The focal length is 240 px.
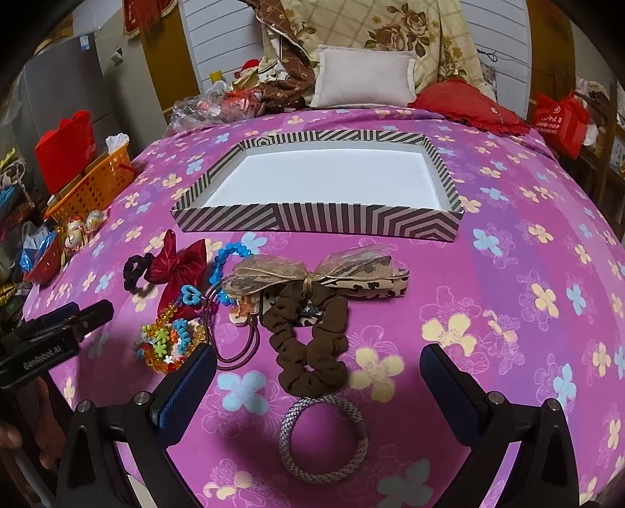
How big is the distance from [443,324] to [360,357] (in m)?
0.069

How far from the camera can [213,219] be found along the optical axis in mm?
254

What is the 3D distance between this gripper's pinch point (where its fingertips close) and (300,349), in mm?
28

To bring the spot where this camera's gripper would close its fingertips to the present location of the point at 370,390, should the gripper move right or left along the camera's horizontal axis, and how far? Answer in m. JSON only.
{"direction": "right", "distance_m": 0.035}

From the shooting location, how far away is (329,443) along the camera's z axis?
0.405 ft

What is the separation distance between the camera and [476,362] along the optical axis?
0.138m

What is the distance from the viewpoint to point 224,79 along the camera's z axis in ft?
2.904

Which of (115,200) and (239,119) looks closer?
(115,200)

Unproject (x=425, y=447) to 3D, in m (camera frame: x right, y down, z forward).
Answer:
(0.070, 0.106, 0.111)

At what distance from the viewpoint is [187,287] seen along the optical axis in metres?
0.194

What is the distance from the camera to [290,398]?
0.479 feet

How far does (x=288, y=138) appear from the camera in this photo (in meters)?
0.374

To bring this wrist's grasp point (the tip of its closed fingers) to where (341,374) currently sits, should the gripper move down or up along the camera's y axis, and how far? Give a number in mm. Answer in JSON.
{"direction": "down", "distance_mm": 22}

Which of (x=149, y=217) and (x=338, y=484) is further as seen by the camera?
(x=149, y=217)

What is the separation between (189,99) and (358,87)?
0.762 m

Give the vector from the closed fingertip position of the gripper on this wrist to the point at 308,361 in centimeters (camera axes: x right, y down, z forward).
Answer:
(-0.5, 1.6, 1.5)

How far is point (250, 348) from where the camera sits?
173mm

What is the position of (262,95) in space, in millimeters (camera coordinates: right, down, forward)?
(-219, -770, 787)

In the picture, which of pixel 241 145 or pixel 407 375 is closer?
pixel 407 375

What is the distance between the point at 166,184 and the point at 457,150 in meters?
0.592

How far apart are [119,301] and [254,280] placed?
205 millimetres

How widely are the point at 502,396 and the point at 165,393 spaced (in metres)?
0.118

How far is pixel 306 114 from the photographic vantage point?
563 mm

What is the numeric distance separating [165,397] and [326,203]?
0.627 feet

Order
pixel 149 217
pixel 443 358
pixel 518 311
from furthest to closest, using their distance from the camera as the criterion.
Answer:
1. pixel 149 217
2. pixel 518 311
3. pixel 443 358

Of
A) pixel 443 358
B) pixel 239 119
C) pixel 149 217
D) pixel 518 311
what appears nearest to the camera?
pixel 443 358

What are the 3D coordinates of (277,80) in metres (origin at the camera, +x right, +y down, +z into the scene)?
(-0.150, -0.787, 0.716)
